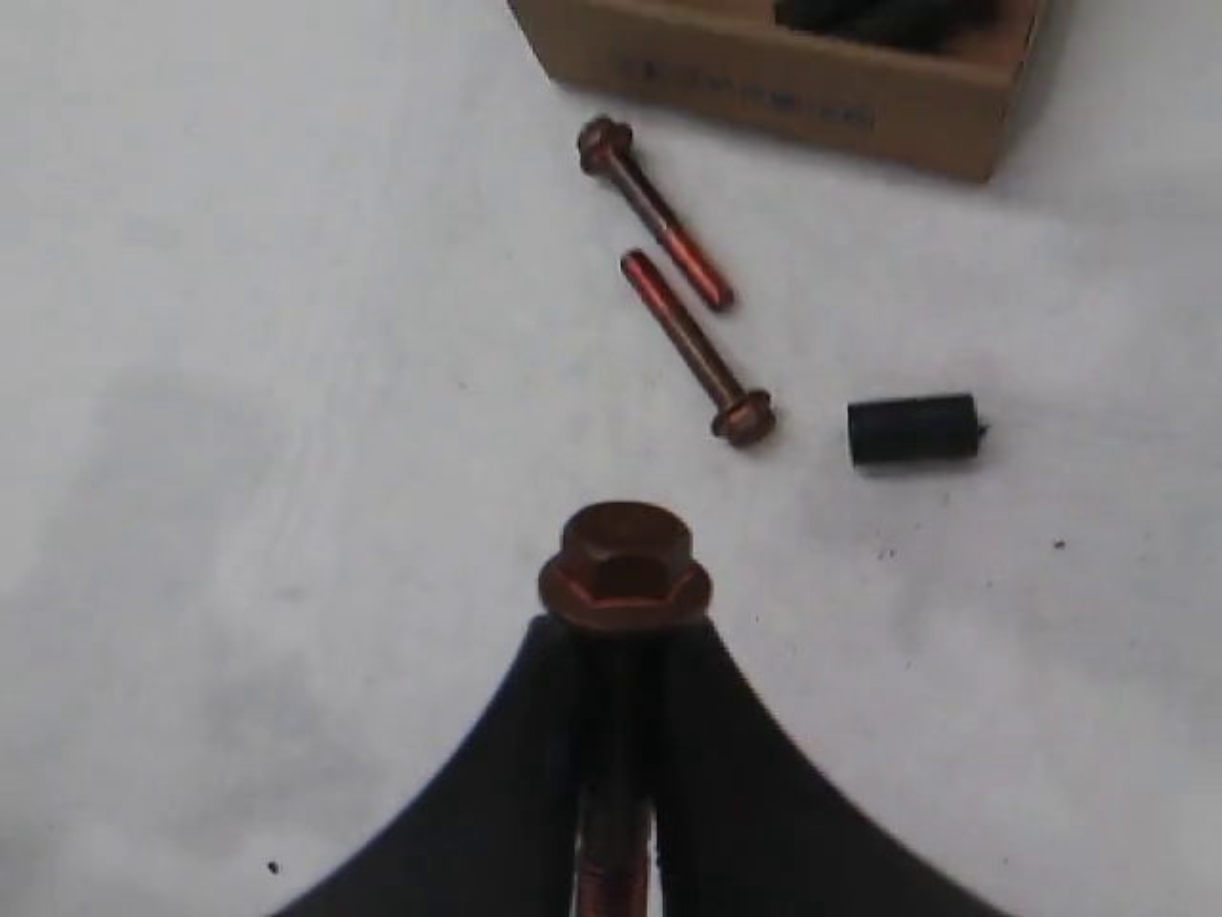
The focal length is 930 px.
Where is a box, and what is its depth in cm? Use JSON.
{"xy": [715, 58], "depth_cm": 26.9}
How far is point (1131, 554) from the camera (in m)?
0.256
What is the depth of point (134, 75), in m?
0.370
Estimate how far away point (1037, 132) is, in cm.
28.7
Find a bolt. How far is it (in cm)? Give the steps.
Position in the image: (604, 142)
Endpoints: (587, 127), (721, 273)
Size in the image = √((721 - 587)² + (273 - 127)²) = 198 px
True size ≈ 6.7 cm
Distance = focal length × true size / size in the image = 930 × 6.7 / 198 = 31.5 cm
